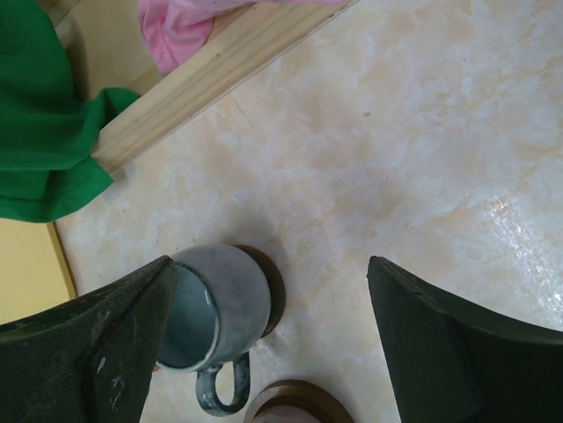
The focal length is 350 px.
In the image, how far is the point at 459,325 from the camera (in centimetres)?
7.7

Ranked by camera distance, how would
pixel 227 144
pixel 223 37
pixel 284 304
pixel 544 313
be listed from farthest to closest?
pixel 227 144 → pixel 284 304 → pixel 223 37 → pixel 544 313

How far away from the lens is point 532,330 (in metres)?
0.074

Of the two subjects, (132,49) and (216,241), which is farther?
(132,49)

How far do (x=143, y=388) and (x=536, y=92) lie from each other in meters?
0.291

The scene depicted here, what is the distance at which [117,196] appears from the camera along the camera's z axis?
39.9cm

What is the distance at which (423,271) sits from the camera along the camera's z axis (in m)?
0.265

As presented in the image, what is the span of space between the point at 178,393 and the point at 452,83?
0.387 m

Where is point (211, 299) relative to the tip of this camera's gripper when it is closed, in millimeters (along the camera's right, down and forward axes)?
(-43, 36, 82)

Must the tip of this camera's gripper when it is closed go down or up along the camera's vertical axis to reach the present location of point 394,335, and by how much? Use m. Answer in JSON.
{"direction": "down", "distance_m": 0.021}

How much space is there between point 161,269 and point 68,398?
6.0cm

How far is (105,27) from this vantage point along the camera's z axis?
1.318ft

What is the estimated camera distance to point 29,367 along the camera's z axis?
2.37 inches

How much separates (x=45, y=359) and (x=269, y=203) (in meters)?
0.259

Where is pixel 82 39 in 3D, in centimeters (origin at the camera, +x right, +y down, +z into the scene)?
(-24.4, -21.5, 41.8)

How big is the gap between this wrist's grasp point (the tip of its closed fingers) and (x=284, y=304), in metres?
0.173

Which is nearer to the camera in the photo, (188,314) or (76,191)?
(188,314)

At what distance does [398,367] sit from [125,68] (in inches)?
16.15

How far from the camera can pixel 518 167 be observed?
240 millimetres

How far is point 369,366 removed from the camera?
0.281m

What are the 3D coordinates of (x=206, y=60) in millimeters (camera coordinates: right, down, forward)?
(-62, -128, 285)

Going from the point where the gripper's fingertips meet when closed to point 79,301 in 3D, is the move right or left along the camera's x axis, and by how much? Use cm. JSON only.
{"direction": "left", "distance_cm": 5.1}

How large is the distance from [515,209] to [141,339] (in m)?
0.251

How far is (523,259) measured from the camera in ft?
0.781

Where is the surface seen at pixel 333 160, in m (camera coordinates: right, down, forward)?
(0.045, -0.046, 0.294)

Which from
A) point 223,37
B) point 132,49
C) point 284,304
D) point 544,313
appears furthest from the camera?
point 132,49

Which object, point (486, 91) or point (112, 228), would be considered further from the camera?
point (112, 228)
